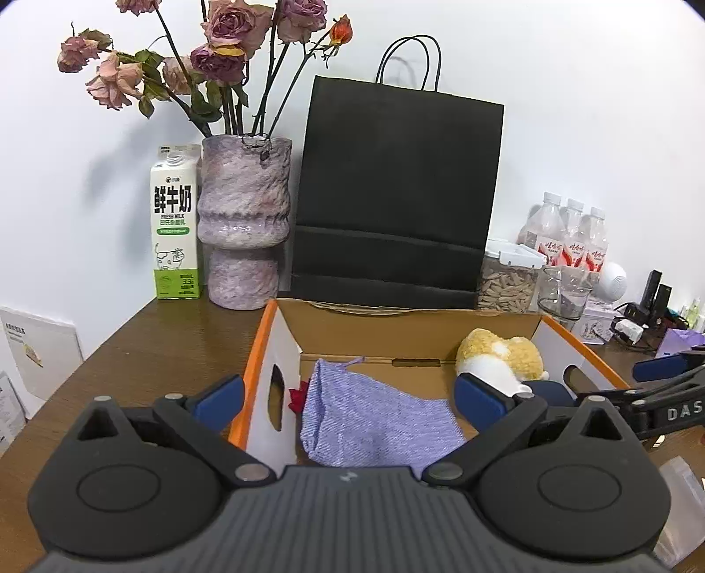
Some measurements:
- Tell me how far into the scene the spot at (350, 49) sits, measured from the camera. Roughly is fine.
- About 42 cm from the camera.
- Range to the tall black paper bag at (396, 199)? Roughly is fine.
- Around 41 cm.
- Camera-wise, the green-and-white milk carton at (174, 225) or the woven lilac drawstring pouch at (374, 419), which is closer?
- The woven lilac drawstring pouch is closest.
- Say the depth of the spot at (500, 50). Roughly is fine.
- I'd say 41 cm.
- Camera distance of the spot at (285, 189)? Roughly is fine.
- The spot at (285, 189) sits about 43 cm away.
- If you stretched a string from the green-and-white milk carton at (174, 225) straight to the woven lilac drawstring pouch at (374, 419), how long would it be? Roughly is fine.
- approx 38 cm
